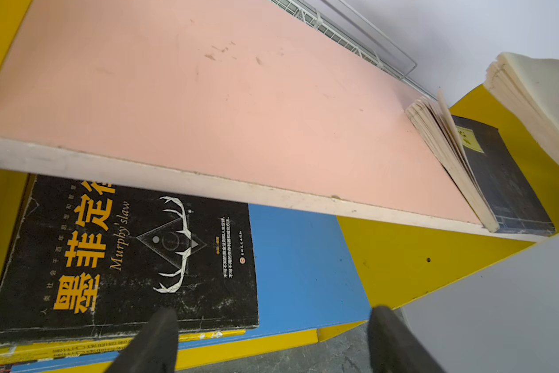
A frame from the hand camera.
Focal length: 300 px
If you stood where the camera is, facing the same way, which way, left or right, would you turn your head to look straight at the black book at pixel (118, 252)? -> Left
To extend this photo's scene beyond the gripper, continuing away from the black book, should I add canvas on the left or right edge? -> Right
